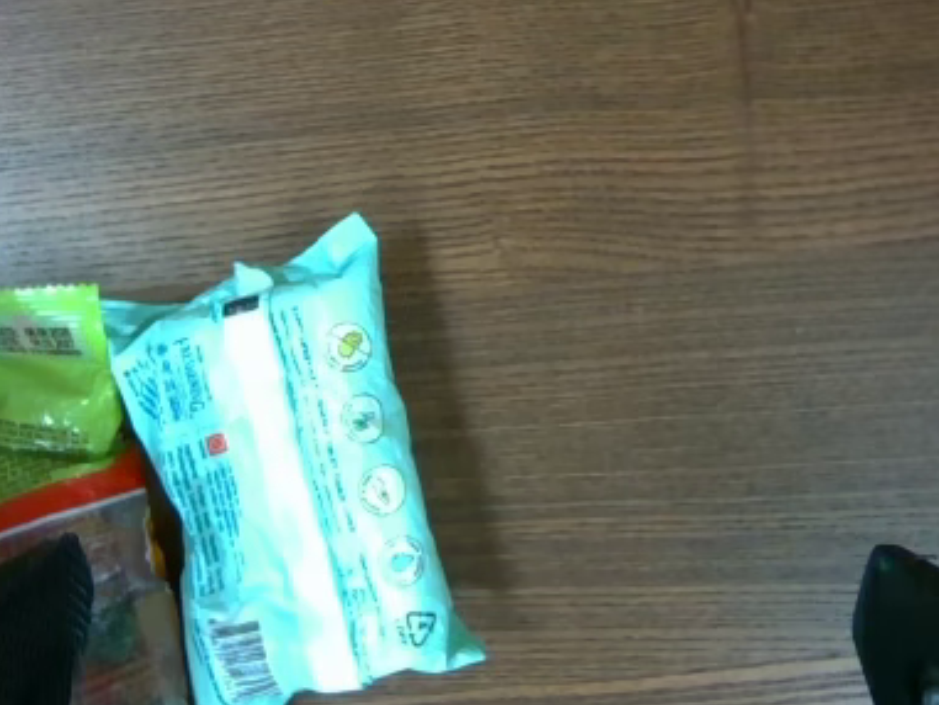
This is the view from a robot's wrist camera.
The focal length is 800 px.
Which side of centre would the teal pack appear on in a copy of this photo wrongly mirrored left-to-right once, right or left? Right.
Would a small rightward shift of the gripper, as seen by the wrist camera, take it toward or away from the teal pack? Away from.
